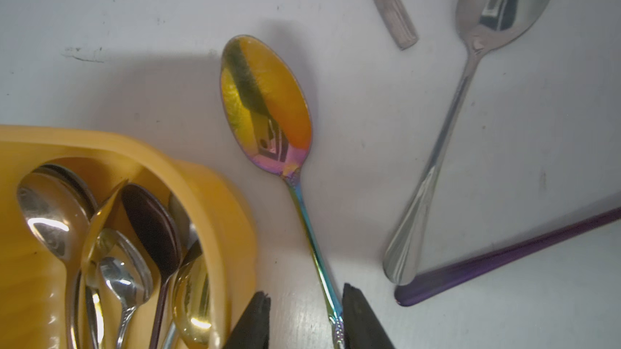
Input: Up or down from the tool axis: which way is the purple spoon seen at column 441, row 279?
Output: Down.
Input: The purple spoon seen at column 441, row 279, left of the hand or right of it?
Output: Right.
